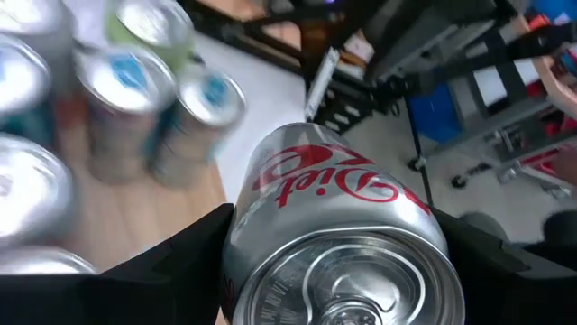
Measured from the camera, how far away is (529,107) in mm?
1672

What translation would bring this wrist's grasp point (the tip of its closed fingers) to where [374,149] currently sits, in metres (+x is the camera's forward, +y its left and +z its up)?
(1.959, -0.582, 0.133)

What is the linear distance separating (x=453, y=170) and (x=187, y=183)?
8.840 ft

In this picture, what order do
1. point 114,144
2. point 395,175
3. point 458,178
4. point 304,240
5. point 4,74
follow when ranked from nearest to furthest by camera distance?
1. point 304,240
2. point 4,74
3. point 114,144
4. point 395,175
5. point 458,178

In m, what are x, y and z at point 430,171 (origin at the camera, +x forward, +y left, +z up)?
(2.319, -1.112, -0.045)

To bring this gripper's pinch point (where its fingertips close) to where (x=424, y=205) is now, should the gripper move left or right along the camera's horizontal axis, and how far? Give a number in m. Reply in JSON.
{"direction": "right", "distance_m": 0.024}

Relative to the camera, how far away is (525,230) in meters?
2.799

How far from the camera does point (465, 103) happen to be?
2184 millimetres

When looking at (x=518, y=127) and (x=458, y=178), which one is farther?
(x=458, y=178)

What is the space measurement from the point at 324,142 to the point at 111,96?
0.460 ft

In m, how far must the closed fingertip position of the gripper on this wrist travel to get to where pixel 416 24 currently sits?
0.140

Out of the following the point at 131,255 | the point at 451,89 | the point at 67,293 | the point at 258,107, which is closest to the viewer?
the point at 67,293

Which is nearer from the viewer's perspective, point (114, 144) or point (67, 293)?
point (67, 293)

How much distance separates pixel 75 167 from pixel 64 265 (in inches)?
6.58

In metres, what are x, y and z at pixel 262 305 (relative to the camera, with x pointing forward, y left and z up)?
(0.068, 0.007, -0.033)

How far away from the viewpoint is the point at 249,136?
56.3 centimetres

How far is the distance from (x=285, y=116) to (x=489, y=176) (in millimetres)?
2950

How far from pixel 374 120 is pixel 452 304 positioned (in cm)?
224.7

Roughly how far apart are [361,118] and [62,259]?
2.610ft

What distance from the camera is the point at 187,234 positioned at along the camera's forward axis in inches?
3.13

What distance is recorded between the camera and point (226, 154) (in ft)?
1.710

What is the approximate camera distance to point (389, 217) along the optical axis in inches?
2.58

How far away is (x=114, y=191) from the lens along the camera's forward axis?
27.4 cm

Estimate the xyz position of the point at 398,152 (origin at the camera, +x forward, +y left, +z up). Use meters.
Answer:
(2.216, -0.820, 0.101)

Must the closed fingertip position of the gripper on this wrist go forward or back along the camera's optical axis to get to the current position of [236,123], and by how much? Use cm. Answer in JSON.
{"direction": "forward", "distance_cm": 10.9}

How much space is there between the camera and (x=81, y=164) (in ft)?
0.873

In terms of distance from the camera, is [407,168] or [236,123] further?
[407,168]
